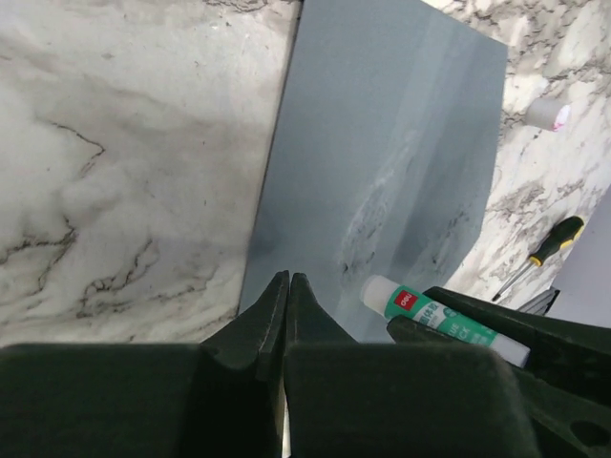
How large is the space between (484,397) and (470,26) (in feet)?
0.663

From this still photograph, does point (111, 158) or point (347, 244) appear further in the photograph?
point (347, 244)

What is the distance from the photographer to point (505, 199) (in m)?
0.323

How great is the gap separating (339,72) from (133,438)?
142 mm

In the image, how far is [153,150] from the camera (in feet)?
0.379

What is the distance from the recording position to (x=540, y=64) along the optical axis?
24.7 cm

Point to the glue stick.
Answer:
(434, 313)

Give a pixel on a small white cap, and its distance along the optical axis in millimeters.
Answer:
(550, 113), 259 millimeters

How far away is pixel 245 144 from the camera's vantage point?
0.445 ft

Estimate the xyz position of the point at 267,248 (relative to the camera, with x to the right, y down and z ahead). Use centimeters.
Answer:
(-1.8, 0.7, 16.8)

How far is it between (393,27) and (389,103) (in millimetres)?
31

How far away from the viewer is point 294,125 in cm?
14.4

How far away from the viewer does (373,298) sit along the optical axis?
18.5 cm

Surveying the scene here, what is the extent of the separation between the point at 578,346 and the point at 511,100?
0.171 m

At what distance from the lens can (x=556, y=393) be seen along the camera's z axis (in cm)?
12.7

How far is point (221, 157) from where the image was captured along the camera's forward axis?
132mm

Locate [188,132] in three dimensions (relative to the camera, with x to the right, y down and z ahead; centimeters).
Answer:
(-3.9, -3.3, 12.0)

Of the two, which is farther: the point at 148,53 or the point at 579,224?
the point at 579,224

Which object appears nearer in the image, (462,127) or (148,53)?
(148,53)
